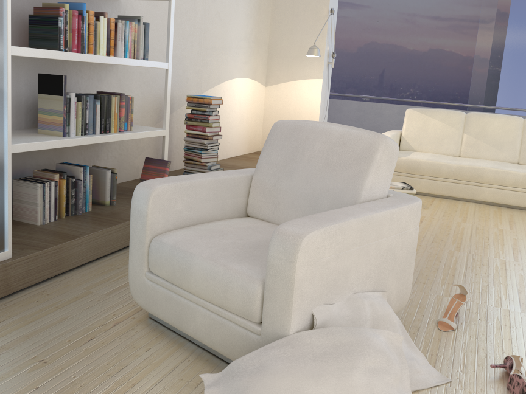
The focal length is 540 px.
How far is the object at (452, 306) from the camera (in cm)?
247.1
